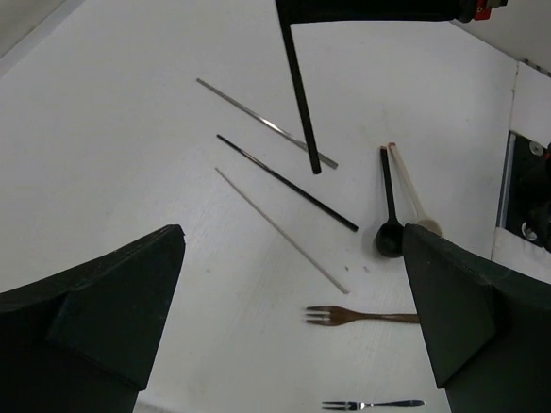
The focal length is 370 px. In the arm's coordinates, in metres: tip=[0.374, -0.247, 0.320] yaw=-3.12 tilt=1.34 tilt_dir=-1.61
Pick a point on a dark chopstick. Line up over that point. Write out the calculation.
Dark chopstick: at (271, 172)
Spot straight below the gripper: (230, 319)
Offset right in the picture: about 0.038 m
Offset up in the picture: about 0.188 m
Picture right, in the arm's axes = (cos(yaw), sin(yaw)) = (cos(-3.12), sin(-3.12)) = (-1.000, -0.022)
Picture up, in the arm's axes = (-sin(yaw), cos(yaw)) = (0.022, -1.000)
Move = offset right * picture right + offset up * picture up = 0.038 * (-1.000, -0.022) + 0.188 * (0.022, -1.000) = (-0.034, -0.189) m
Target = tip + move = (0.374, -0.247) + (-0.034, -0.189) = (0.340, -0.436) m
Distance to move = sqrt((-0.034)^2 + (-0.189)^2) = 0.192 m
Lined up already (within 0.02 m)? 0.192 >= 0.02, so no
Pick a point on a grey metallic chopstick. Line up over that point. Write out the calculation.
Grey metallic chopstick: at (219, 92)
Spot straight below the gripper: (230, 319)
Offset right in the picture: about -0.040 m
Offset up in the picture: about 0.302 m
Picture right, in the arm's axes = (cos(yaw), sin(yaw)) = (cos(-3.12), sin(-3.12)) = (-1.000, -0.022)
Picture up, in the arm's axes = (-sin(yaw), cos(yaw)) = (0.022, -1.000)
Move = offset right * picture right + offset up * picture up = -0.040 * (-1.000, -0.022) + 0.302 * (0.022, -1.000) = (0.047, -0.301) m
Target = tip + move = (0.374, -0.247) + (0.047, -0.301) = (0.421, -0.548) m
Distance to move = sqrt(0.047^2 + (-0.301)^2) = 0.305 m
Lined up already (within 0.02 m)? 0.305 >= 0.02, so no
